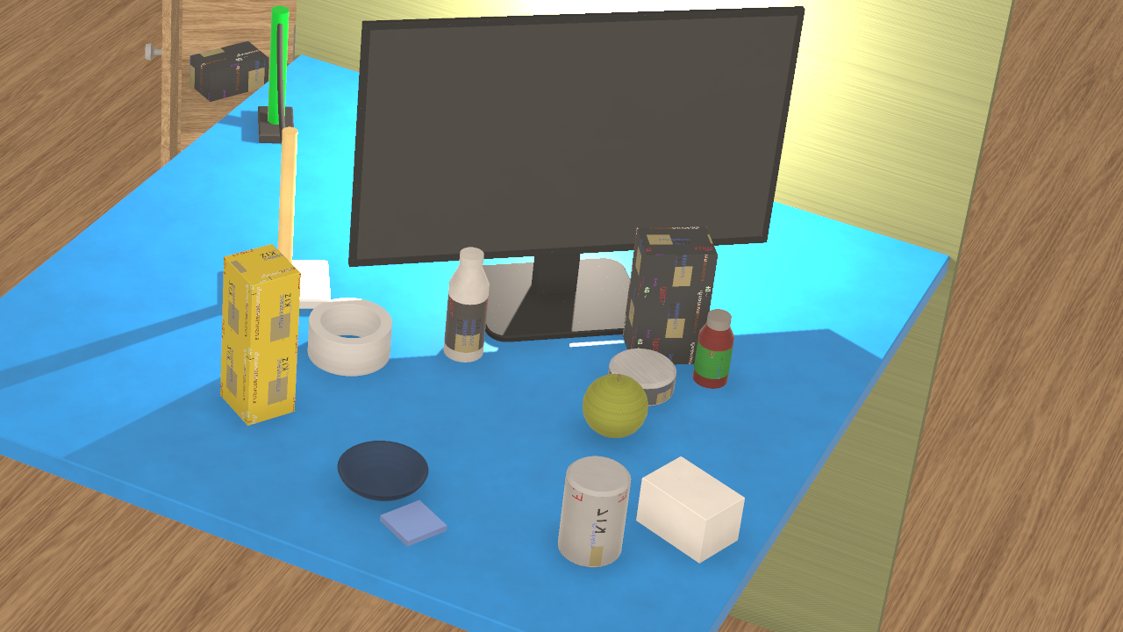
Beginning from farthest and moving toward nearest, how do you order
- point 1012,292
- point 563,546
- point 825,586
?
point 1012,292, point 825,586, point 563,546

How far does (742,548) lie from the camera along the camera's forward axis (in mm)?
3012

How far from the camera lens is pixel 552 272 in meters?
3.384

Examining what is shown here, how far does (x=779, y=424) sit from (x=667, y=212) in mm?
332

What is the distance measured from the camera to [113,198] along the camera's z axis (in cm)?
493.2

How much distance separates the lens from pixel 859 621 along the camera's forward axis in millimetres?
3979

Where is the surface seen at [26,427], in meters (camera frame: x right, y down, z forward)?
(-0.637, 0.133, 3.073)

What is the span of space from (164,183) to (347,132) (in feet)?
0.986

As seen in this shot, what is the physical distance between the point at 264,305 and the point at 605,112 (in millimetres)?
521

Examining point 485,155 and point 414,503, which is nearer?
point 414,503

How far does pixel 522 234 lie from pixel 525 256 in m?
0.035

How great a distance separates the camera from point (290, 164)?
10.682ft

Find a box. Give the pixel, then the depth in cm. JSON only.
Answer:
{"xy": [690, 509], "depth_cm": 295.9}

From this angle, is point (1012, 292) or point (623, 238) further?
point (1012, 292)

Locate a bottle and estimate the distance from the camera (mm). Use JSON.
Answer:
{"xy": [467, 308], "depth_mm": 3226}

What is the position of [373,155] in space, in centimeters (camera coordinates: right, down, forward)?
(-23.4, -19.9, 320.2)

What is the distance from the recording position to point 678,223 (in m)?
3.377

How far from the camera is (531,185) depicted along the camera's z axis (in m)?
3.286

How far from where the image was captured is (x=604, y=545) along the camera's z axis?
2937 mm
